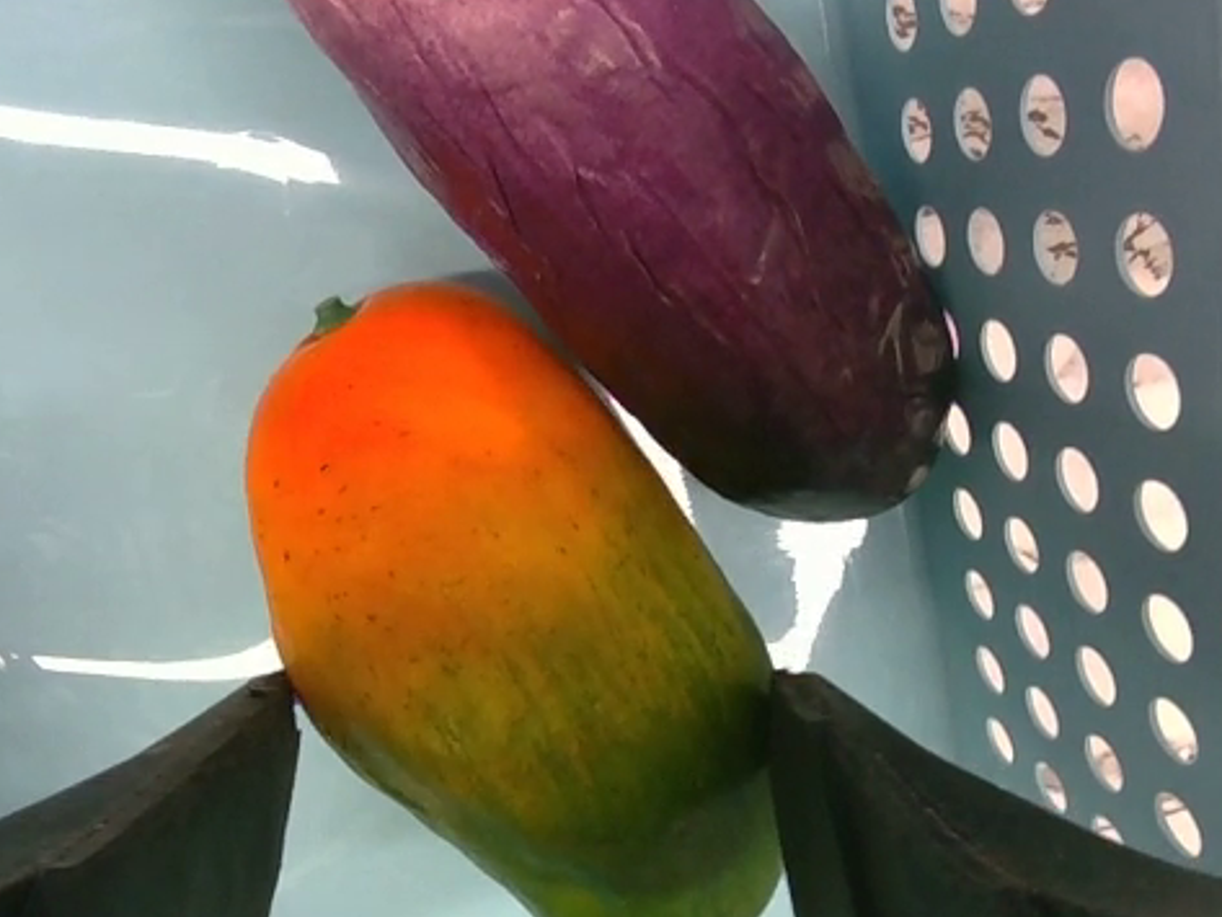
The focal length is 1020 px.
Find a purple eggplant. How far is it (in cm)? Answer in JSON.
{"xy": [598, 102], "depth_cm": 10.0}
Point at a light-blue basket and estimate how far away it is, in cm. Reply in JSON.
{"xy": [71, 179], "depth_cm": 15.2}
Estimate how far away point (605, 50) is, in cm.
9.8
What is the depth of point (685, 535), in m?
0.137
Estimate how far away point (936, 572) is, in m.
0.184
